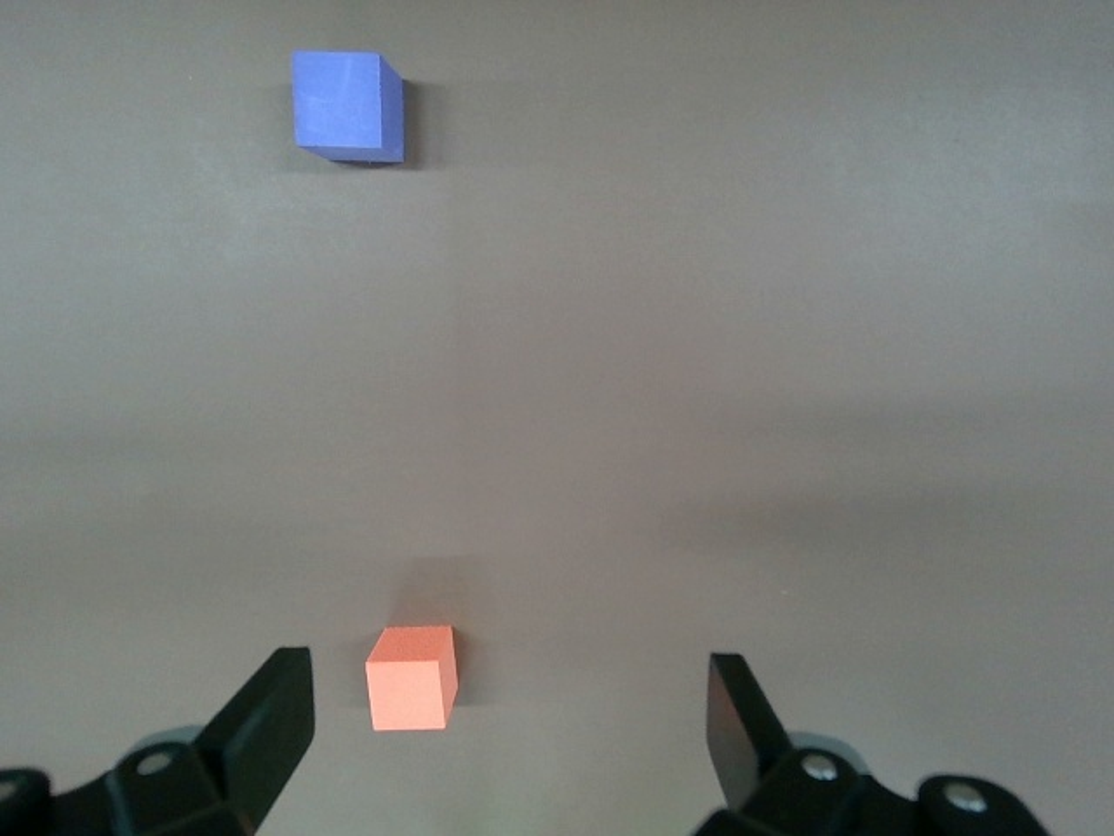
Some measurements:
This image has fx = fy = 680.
- Up or down in the image: which way must the purple block at [345, 103] move to reach the orange block at [413, 676]?
- down
- Given a maximum jaw aperture of 10cm, is the orange block at [413, 676] narrow enough to be grasped between the jaws?
- yes
- The camera is staying still. Which way should the purple block at [345, 103] move so it's centred from side to side in the photo?
- right
